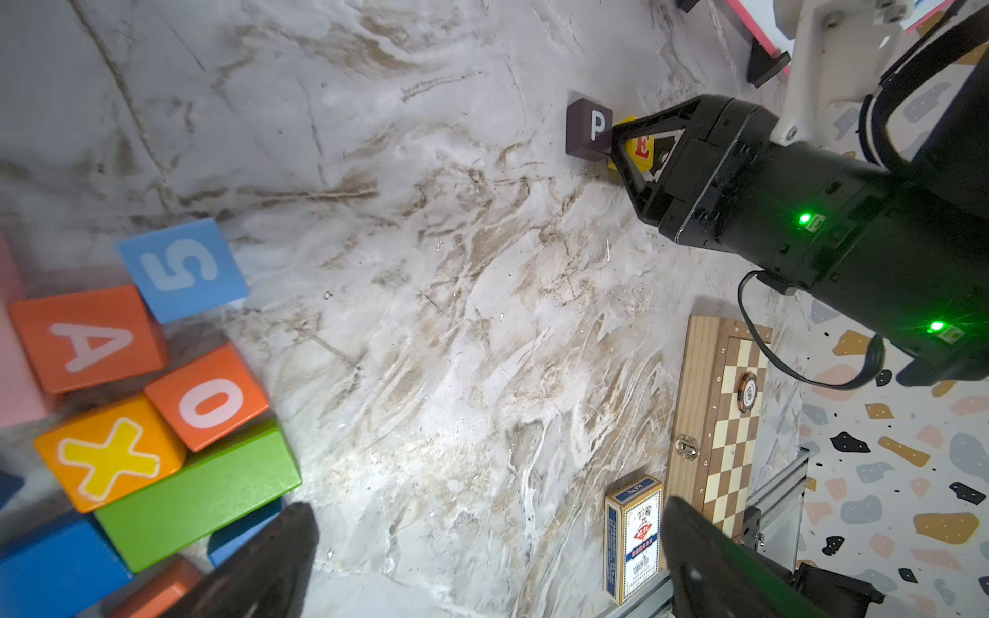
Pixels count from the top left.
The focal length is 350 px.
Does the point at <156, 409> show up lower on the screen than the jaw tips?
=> No.
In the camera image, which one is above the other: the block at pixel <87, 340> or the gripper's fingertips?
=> The block at pixel <87, 340>.
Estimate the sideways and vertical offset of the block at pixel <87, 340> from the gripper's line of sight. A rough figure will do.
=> Left by 5 in, up by 1 in.
